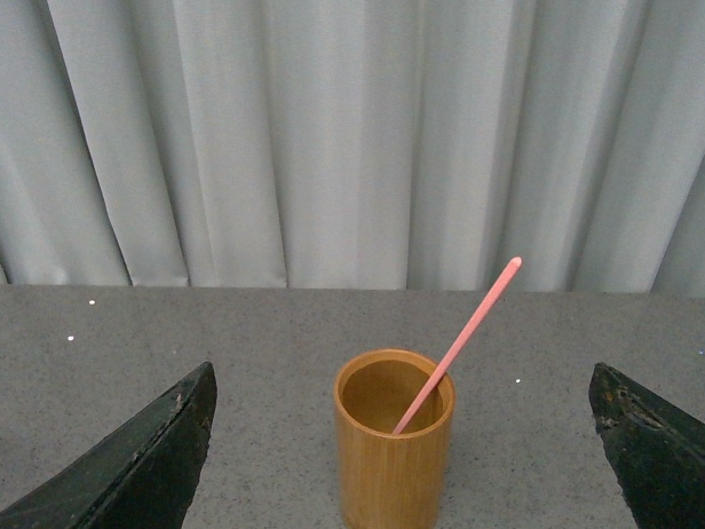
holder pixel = (393,451)
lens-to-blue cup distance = blue cup not visible
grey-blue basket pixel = no grey-blue basket in this image
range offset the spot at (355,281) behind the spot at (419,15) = 14 cm
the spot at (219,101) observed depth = 52 cm
